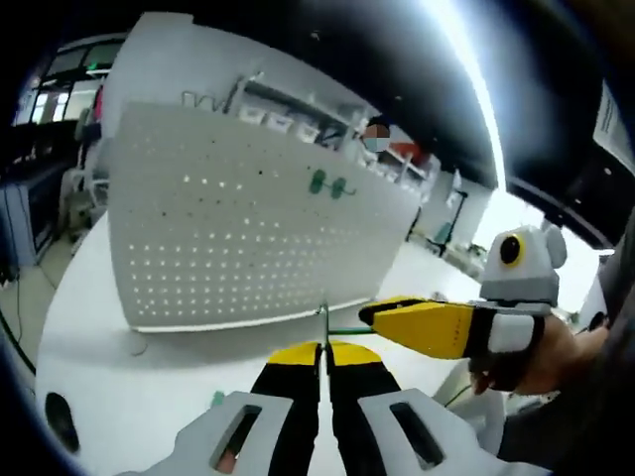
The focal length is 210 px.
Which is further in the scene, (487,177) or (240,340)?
(487,177)

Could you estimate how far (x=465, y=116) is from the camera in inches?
86.33

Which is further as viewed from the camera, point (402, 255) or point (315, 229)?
point (402, 255)

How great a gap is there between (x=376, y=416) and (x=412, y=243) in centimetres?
210.4

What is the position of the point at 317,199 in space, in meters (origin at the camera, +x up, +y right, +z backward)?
(0.075, -0.006, -0.366)

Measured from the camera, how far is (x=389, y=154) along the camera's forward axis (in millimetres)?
3483

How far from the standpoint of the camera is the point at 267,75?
207.2cm

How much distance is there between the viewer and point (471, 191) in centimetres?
416.7

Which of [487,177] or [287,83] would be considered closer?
[287,83]

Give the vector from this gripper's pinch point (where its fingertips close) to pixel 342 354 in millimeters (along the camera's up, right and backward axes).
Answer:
(-1, 13, 37)

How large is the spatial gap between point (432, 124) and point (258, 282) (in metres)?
3.987

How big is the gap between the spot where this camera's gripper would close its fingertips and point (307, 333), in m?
0.366

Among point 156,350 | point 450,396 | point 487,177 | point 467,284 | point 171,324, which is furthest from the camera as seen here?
point 487,177

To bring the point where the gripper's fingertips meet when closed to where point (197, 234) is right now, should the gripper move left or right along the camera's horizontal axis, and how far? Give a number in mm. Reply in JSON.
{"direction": "left", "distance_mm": 174}

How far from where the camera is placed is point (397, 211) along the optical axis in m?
0.538

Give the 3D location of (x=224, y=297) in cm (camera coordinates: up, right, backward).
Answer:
(-10.1, -17.4, -34.7)

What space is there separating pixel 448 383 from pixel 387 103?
3.782 metres

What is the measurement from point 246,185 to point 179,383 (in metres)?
0.331

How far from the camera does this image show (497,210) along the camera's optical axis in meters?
3.596

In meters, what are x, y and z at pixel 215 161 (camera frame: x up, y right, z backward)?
(0.107, -0.137, -0.237)

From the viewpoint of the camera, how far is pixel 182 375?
9.31 inches

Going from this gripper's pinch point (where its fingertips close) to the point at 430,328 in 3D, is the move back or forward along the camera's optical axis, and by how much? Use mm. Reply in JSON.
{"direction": "back", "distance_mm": 44}

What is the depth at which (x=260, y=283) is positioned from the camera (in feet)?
1.252

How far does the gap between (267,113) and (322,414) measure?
2.333 m

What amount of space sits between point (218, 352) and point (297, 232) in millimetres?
269

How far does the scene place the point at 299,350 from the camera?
93mm

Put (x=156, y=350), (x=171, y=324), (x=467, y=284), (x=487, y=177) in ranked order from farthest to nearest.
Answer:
(x=487, y=177), (x=467, y=284), (x=171, y=324), (x=156, y=350)
